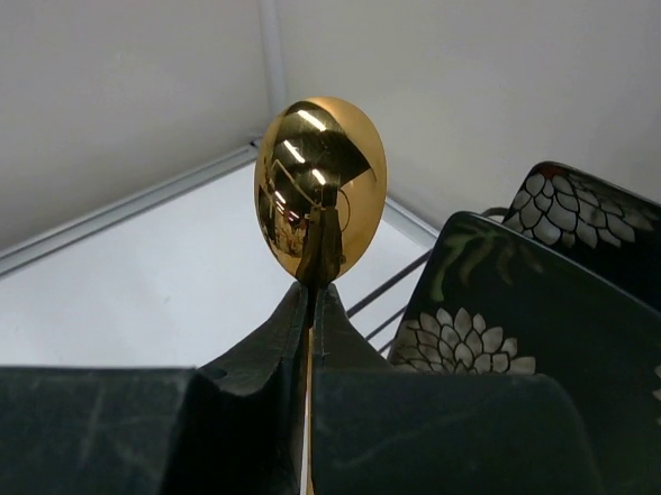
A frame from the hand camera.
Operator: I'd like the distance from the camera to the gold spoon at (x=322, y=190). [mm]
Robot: roughly 123 mm
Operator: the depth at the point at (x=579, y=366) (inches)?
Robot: roughly 9.6 in
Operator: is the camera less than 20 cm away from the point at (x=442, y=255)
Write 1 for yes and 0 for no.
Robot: 0
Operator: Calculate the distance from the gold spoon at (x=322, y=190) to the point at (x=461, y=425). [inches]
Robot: roughly 3.8 in
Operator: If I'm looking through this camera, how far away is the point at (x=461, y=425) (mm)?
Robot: roughly 31 mm
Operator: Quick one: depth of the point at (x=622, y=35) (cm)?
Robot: roughly 32.6 cm
